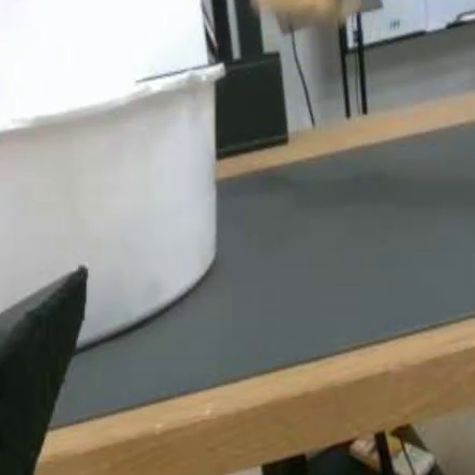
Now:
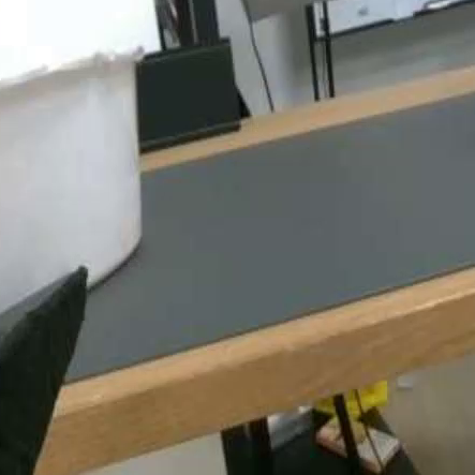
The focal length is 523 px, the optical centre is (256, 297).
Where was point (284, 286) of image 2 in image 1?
[369, 306]
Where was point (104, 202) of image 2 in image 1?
[186, 218]
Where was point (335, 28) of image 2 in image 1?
[368, 39]
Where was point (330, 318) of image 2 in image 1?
[423, 340]
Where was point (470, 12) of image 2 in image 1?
out of view
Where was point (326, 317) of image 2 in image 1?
[418, 339]
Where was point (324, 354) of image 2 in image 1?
[418, 375]
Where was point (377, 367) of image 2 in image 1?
[470, 389]
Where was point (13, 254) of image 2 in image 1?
[105, 269]
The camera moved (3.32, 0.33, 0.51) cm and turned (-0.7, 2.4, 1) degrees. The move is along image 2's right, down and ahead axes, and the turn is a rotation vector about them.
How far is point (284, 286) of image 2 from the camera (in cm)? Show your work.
Same point in image 1: (369, 306)
Lens distortion: small
With the camera's turn undone = (369, 306) rotated by (0.7, -2.4, -1) degrees = (346, 298)
Shift in x = 346 - 284 = 62 px
Pixels from centre = 346 - 256 = 90 px
Depth = (focal length * move right - pixels from centre * move ahead) / shift = (523 * 3.32 - 90 * 0.51) / 62 = (1736.36 - 45.9) / 62 = 1690.46 / 62 = 27.3 cm
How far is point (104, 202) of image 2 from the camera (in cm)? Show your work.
Same point in image 1: (186, 218)
Lens distortion: small, but non-square pixels can throw off triangulation
Estimated depth: about 30.3 cm
